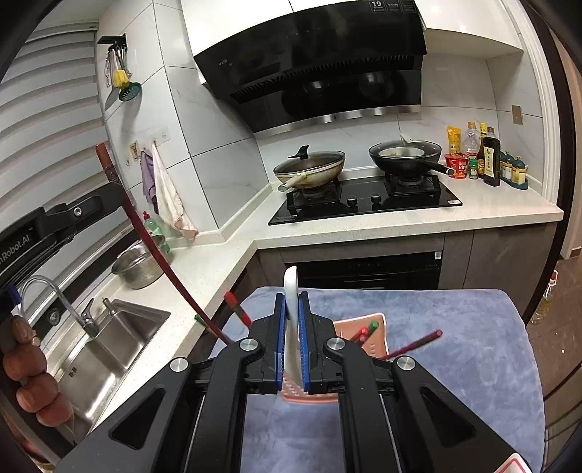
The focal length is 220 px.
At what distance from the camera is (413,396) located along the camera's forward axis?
0.051 metres

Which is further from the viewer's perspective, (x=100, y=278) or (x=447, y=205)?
(x=100, y=278)

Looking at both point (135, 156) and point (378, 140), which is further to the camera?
point (378, 140)

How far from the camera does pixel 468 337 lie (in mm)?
306

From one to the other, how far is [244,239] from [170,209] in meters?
0.315

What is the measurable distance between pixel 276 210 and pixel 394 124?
76.2 centimetres

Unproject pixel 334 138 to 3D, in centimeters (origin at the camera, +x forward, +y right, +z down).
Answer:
(109.4, 22.6, -56.7)

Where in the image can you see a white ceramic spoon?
(292,291)

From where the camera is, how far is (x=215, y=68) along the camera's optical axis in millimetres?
676

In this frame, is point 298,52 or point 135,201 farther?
point 135,201

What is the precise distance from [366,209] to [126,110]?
3.612ft

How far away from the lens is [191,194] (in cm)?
79.8

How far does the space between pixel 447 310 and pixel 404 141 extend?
667mm

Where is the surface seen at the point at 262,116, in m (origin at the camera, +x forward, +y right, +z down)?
(1.002, -0.151, -0.646)

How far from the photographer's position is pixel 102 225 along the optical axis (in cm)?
74.8

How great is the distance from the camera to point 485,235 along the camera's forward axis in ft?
1.886

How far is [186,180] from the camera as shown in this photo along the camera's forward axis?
0.768 metres

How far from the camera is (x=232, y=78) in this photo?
0.722 m

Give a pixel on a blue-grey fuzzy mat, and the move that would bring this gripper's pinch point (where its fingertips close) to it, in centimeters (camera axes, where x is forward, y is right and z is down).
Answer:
(455, 349), offset (17.0, 29.7, 15.6)
